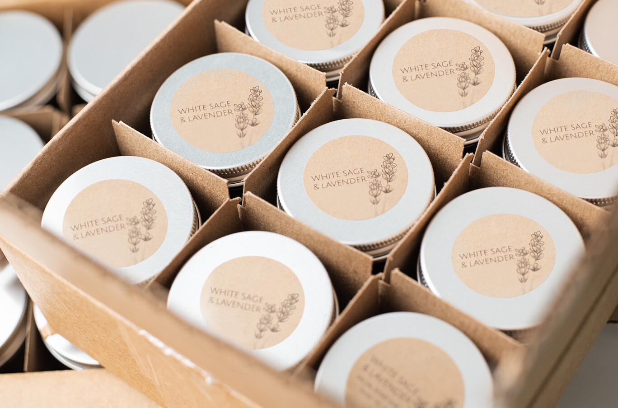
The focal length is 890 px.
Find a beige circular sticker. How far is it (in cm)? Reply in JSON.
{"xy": [115, 221], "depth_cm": 39.2}
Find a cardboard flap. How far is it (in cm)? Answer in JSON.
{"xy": [287, 65], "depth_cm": 43.9}
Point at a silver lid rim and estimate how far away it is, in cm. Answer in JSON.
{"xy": [444, 117], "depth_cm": 41.5}
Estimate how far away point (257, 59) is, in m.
0.441
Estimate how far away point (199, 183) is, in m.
0.405
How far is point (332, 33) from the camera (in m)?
0.449
